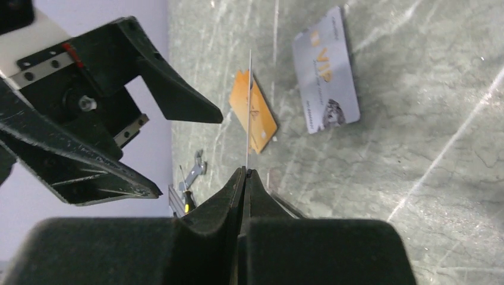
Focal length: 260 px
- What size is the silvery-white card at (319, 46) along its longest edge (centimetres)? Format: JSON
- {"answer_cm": 8.4}
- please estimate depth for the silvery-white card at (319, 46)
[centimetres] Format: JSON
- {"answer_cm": 20.7}
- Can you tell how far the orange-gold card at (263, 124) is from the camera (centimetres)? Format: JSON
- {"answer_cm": 29.2}
